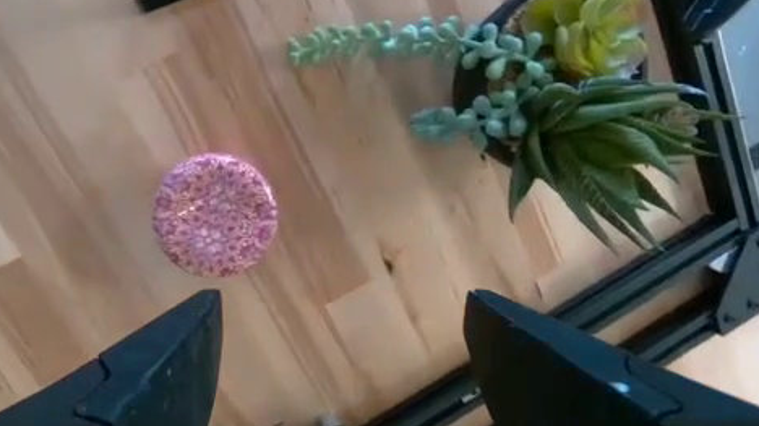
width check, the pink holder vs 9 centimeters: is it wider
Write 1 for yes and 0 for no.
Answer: 0
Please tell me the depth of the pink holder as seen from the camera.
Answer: 26.0 centimeters
